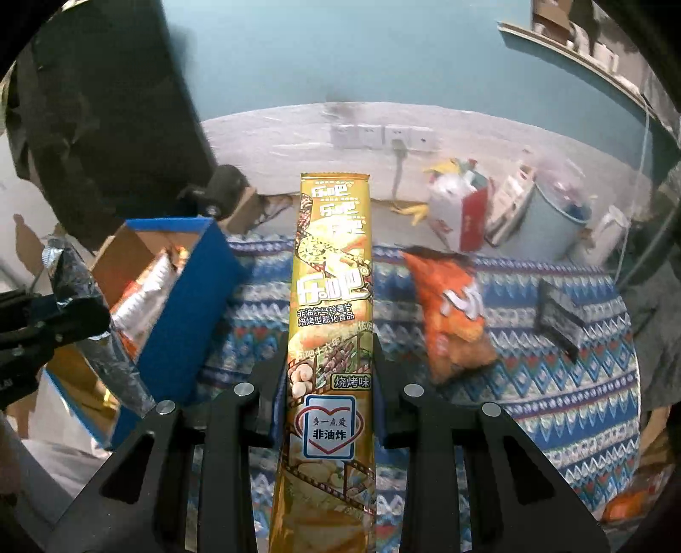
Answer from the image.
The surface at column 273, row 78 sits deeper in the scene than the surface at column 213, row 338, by 0.302 m.
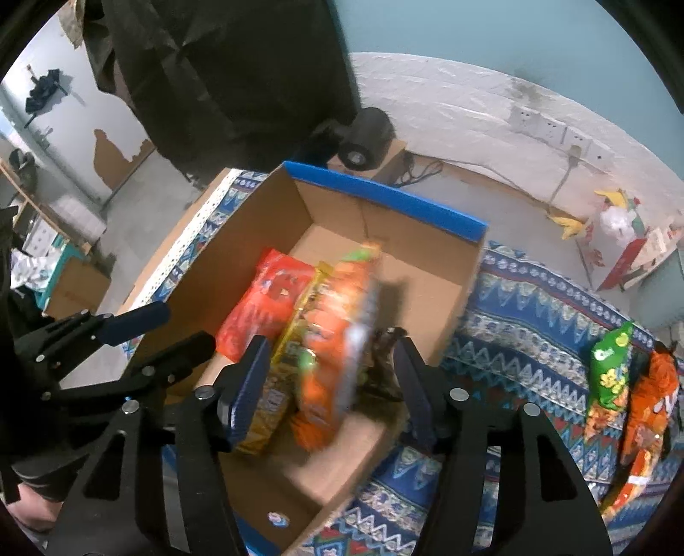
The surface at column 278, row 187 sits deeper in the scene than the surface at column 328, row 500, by 0.091 m.
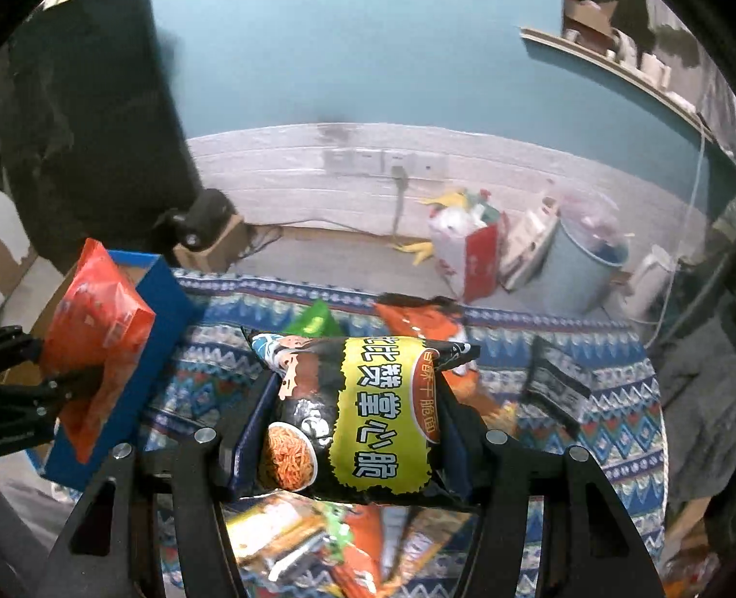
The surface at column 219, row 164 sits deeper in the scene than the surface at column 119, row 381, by 0.699 m.
